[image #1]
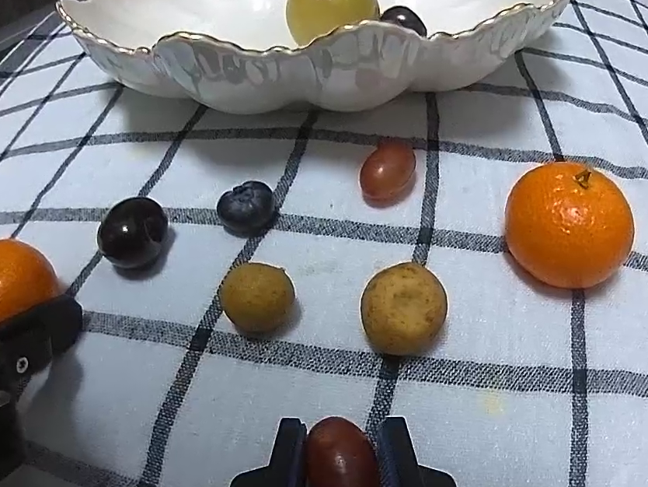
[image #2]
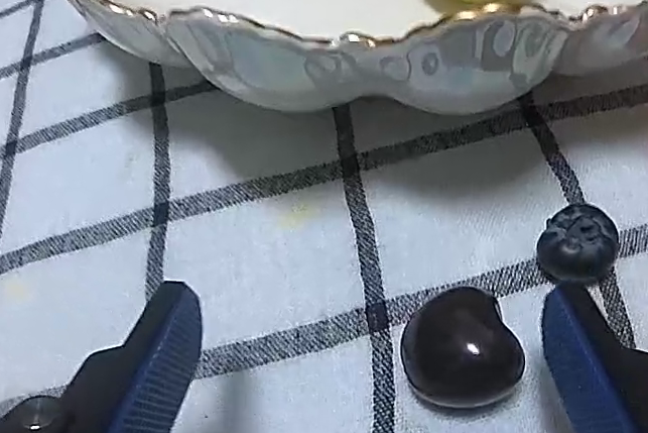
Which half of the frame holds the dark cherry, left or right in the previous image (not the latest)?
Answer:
left
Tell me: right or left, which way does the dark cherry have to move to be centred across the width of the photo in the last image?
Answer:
left
